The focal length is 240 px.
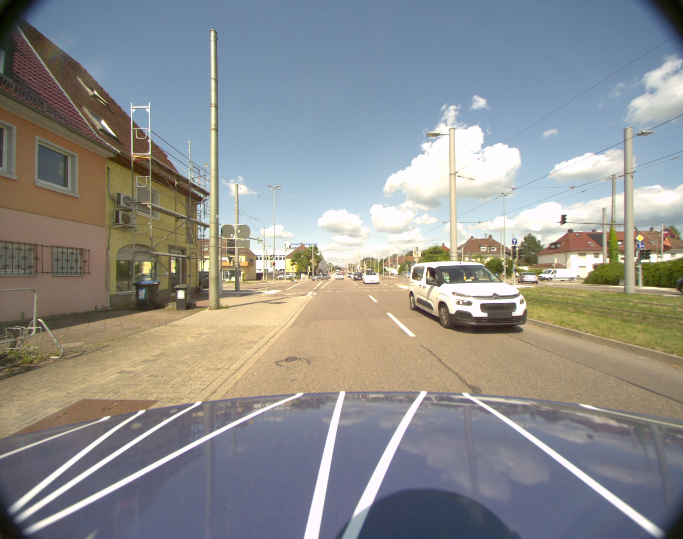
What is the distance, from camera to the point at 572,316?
7.48m

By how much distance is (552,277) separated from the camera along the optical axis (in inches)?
1711

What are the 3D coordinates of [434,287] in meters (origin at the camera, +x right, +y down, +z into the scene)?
(2.64, 0.43, 6.89)

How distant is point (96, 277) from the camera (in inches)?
354

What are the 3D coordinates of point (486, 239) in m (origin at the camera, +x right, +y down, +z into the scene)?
(39.94, -9.20, 66.93)

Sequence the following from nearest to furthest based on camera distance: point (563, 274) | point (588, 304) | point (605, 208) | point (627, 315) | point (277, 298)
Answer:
point (627, 315), point (588, 304), point (277, 298), point (605, 208), point (563, 274)

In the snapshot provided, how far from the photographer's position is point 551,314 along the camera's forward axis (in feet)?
25.1

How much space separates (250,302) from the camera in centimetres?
1252

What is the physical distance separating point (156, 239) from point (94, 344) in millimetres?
8382

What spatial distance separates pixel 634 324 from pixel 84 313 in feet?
56.2

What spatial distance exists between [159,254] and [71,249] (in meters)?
3.91

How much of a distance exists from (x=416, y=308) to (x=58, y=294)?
11.8 m

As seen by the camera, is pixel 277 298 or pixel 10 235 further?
pixel 277 298

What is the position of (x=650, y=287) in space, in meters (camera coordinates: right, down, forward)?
(25.54, 1.22, 19.88)

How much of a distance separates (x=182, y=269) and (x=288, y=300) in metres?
6.44

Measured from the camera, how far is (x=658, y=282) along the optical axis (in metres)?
19.7

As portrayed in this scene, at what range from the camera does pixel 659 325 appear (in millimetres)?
6361

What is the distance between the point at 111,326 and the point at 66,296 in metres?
2.97

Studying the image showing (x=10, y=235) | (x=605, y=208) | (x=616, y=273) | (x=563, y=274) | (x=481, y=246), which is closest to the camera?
(x=10, y=235)

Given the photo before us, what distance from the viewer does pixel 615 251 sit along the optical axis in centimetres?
2730

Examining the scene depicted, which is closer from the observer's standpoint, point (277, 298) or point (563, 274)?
point (277, 298)

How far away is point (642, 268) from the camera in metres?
21.4
